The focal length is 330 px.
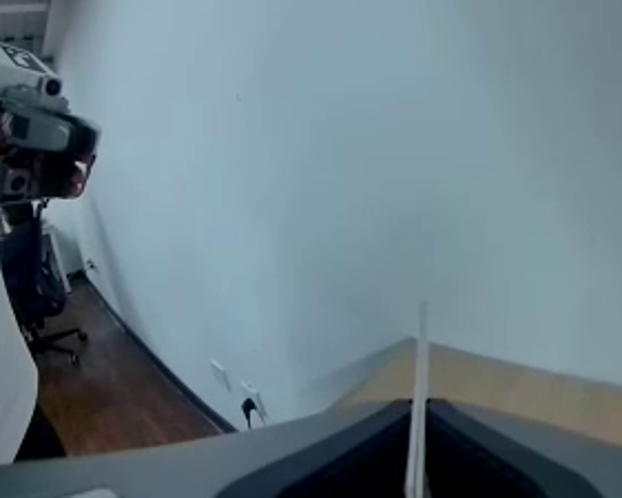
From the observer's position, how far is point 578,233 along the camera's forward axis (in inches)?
9.92

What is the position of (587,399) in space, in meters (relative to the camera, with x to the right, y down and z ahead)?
(0.290, 0.175, 0.265)

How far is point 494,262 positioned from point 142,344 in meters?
2.187

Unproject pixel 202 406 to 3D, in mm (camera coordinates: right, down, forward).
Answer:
(-542, 735, 1573)

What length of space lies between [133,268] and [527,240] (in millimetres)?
1597

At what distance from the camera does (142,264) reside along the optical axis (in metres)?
1.380

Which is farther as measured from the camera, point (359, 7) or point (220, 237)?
point (220, 237)

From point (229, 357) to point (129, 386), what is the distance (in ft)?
4.569

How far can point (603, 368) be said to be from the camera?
0.872 ft

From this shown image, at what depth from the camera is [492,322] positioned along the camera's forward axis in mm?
355

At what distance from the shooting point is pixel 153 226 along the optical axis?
3.747 ft

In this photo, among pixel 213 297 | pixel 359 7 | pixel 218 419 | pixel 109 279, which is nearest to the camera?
pixel 359 7

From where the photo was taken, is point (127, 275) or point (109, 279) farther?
point (109, 279)

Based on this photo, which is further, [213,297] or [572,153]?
[213,297]

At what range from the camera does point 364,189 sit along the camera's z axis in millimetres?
452

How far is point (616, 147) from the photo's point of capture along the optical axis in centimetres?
20.6

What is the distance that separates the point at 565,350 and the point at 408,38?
0.413m

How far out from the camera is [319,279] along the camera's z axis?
0.580 metres

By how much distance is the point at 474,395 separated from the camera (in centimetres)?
33.9

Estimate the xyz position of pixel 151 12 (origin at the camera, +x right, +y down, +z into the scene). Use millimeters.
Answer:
(-467, -614, 802)

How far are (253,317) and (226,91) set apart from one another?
48.9cm

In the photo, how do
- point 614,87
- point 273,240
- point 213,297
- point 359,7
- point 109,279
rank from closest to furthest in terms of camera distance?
1. point 614,87
2. point 359,7
3. point 273,240
4. point 213,297
5. point 109,279

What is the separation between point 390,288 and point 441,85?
28.1cm
